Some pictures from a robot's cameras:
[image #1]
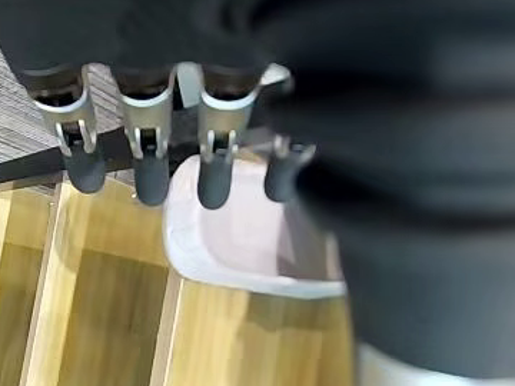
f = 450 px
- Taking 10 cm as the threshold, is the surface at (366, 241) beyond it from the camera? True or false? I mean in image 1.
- False
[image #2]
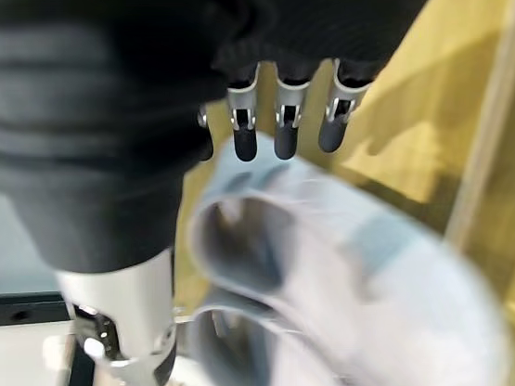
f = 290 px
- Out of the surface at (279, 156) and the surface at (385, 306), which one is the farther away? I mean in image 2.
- The surface at (279, 156)
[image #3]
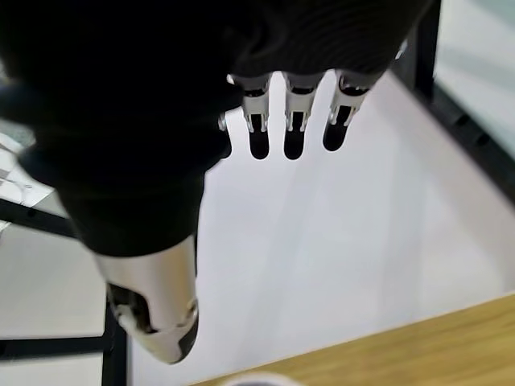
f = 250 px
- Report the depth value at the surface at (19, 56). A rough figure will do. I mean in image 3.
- 4 cm
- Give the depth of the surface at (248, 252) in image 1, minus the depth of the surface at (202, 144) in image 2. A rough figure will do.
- 28 cm
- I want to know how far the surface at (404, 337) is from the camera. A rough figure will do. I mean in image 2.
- 16 cm
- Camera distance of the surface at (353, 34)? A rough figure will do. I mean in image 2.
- 7 cm
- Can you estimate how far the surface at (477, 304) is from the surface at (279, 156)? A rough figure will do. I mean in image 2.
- 13 cm
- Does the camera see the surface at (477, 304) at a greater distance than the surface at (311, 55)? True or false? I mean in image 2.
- True
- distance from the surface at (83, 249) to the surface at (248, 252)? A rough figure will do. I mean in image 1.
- 19 cm
